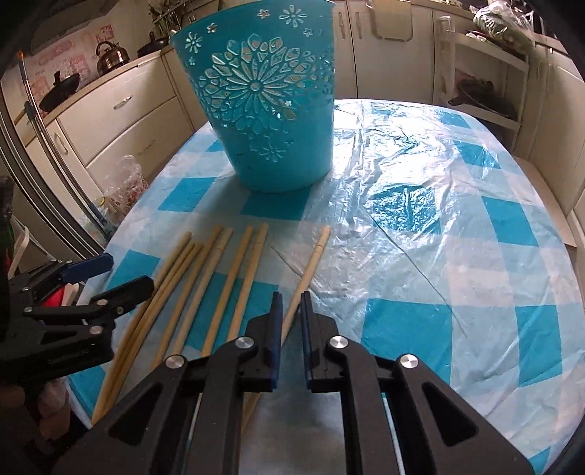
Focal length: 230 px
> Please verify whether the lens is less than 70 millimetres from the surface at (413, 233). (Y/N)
N
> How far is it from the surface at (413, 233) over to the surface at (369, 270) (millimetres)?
49 millimetres
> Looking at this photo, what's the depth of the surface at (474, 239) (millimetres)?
137 millimetres
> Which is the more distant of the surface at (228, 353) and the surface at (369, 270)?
the surface at (369, 270)
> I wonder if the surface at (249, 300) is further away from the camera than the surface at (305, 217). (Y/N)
N
